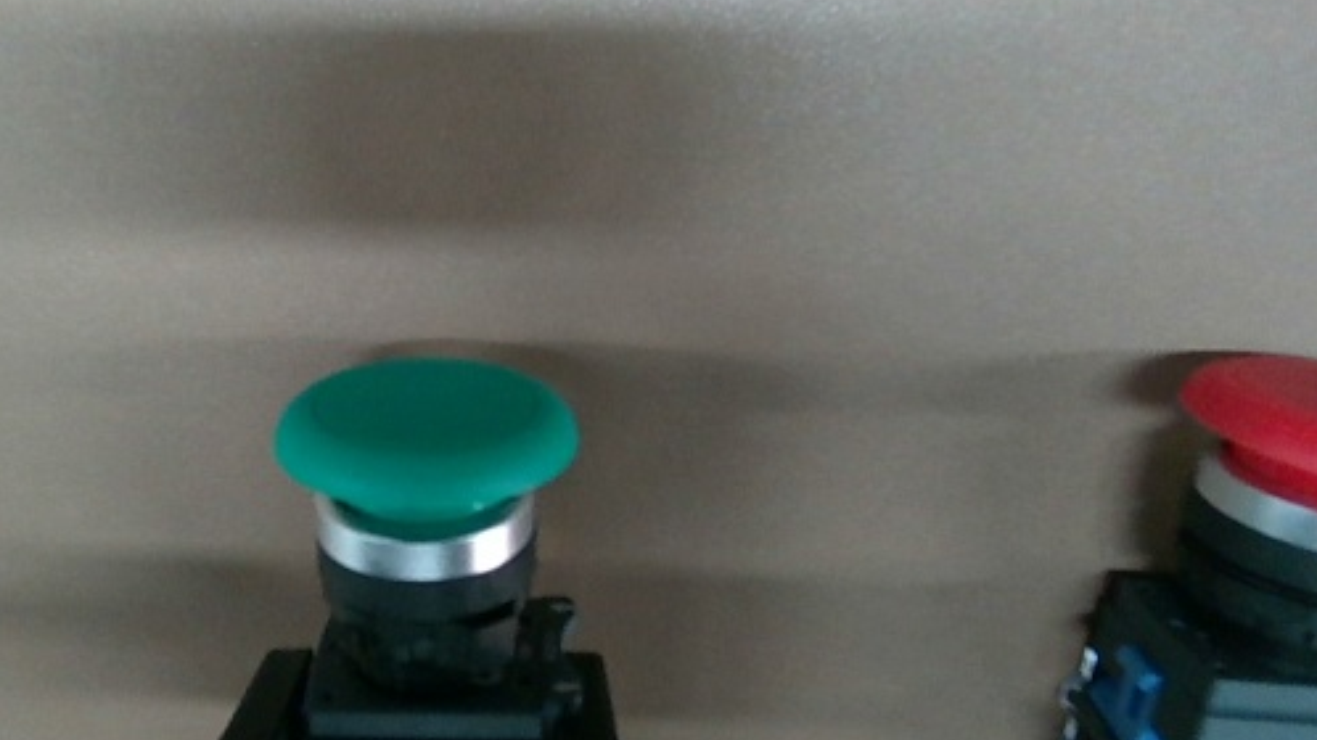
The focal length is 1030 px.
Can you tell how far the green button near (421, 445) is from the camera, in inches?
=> 5 inches from the camera.
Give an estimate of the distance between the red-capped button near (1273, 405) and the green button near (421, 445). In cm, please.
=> roughly 11 centimetres
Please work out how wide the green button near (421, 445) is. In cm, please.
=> About 4 centimetres across.
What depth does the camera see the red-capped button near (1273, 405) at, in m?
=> Its depth is about 0.14 metres.
